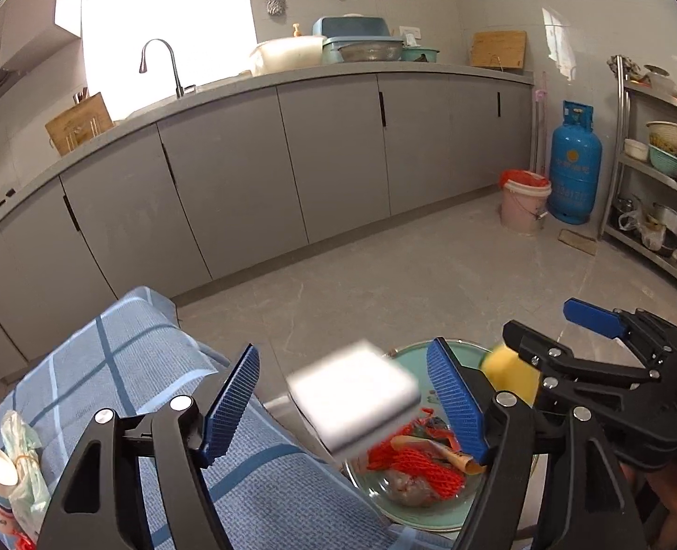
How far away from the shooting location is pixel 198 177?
0.877 meters

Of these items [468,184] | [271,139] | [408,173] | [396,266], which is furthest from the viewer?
[468,184]

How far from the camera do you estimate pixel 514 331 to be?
0.489 ft

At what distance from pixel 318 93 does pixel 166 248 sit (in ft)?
2.641

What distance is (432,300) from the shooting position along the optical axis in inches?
38.06

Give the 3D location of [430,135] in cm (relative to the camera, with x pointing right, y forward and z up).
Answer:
(42.8, 117.9, 64.8)

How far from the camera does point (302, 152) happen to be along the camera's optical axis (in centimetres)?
99.5

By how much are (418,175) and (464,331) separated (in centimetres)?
77.9

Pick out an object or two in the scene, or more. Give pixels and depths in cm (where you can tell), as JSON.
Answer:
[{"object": "steel rack", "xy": [652, 170]}, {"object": "plastic bag", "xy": [22, 459]}, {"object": "blue checked cloth", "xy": [157, 384], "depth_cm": 21.4}, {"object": "blurred white block", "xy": [358, 396]}]

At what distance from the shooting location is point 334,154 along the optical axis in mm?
1052

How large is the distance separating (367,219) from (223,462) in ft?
3.947

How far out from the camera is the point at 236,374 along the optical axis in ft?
0.303

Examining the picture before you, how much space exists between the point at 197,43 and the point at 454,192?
1.593m

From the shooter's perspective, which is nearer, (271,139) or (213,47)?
(271,139)

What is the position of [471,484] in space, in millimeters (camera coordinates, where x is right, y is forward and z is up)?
(177, 279, -282)

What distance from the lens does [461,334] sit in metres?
0.825

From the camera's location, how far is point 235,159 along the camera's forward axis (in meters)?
0.904
